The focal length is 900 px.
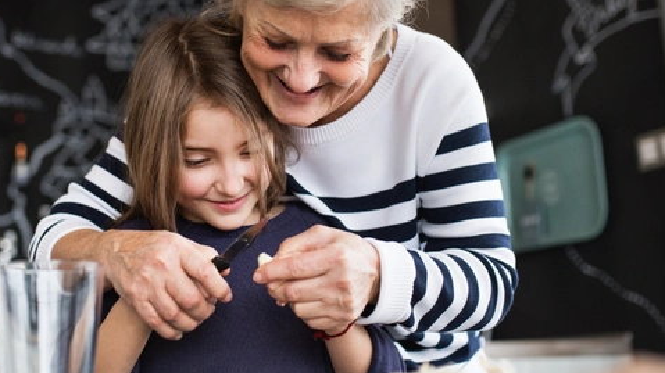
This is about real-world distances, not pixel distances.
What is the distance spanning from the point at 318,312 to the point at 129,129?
1.39 feet

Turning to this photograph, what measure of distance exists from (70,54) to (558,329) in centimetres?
251

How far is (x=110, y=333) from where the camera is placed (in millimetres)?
879

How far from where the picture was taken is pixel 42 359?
539mm

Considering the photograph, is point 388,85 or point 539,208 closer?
point 388,85

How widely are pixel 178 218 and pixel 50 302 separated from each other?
545 millimetres

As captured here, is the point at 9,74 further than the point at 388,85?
Yes

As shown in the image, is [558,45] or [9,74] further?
[9,74]

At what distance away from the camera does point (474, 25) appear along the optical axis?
12.5 feet

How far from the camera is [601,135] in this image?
2974 millimetres

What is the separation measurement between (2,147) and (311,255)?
3.53 meters

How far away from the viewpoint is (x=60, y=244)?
1.00 m

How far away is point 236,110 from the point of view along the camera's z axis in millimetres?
1018

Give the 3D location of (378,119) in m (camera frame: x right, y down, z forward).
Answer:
(0.06, -0.08, 1.16)

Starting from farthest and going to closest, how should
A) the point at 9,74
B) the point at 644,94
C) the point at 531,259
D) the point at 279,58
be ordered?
the point at 9,74 > the point at 531,259 > the point at 644,94 > the point at 279,58

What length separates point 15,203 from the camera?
394 cm

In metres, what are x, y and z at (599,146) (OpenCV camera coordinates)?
(0.85, -0.13, 2.95)

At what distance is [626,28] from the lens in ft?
9.50

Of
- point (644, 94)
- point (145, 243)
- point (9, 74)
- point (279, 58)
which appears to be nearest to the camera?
point (145, 243)

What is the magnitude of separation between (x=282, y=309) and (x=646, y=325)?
2078 mm

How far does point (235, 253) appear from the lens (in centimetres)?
93

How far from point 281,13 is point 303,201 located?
0.76 ft

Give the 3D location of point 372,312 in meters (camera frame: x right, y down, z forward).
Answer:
(0.04, 0.11, 0.83)
